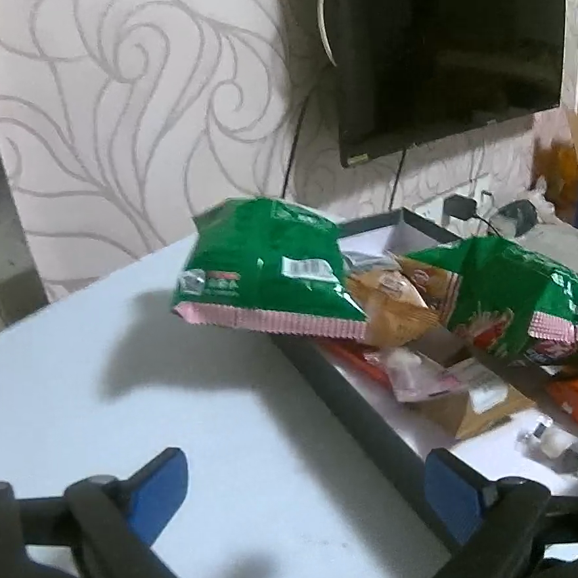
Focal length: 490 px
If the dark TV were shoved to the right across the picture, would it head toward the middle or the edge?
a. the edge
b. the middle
a.
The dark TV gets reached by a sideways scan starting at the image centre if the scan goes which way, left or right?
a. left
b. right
b.
